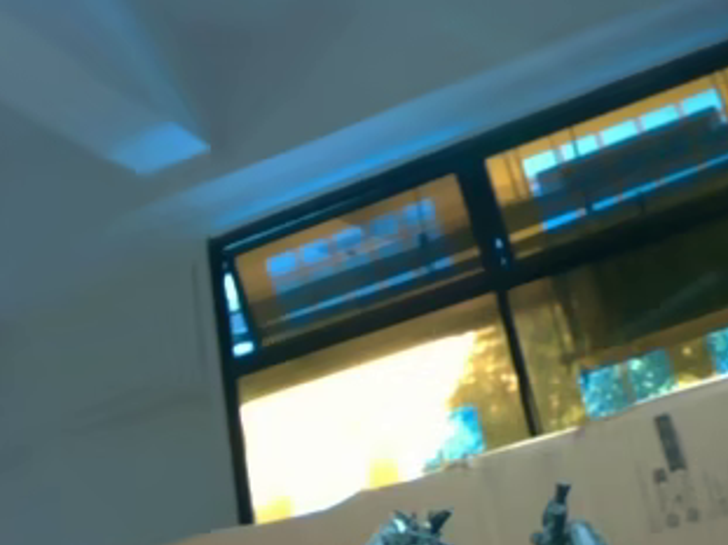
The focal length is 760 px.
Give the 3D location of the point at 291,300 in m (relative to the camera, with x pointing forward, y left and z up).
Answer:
(3.513, 0.302, -0.126)

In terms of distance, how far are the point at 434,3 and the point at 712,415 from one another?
7.346 ft

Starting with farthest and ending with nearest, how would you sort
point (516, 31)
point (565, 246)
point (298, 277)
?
point (298, 277), point (565, 246), point (516, 31)

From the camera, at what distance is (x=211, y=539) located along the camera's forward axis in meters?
1.096

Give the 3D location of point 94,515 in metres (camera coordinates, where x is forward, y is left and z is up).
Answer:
(3.507, 1.127, -1.049)

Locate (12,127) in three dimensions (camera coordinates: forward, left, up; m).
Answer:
(3.347, 1.377, 0.583)

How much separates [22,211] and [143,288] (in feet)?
1.929

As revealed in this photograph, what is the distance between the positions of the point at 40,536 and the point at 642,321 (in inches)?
108.35

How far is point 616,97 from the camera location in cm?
301.6

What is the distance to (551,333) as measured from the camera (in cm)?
294.9

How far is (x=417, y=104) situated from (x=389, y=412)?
4.124ft

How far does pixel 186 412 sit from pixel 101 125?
1.254m

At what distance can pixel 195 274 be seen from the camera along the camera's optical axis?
3645mm

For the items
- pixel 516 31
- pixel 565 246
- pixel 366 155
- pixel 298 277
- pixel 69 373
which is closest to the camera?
pixel 516 31

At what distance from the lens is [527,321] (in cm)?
300.3

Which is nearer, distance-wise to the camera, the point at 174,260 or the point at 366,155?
the point at 366,155

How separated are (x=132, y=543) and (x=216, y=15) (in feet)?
7.123

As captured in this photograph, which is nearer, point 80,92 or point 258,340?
point 80,92

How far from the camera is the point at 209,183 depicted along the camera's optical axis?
129.18 inches

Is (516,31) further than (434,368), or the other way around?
(434,368)

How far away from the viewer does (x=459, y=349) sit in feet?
10.205

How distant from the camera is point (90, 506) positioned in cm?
353.5

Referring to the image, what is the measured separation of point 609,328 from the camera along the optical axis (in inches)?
112.15
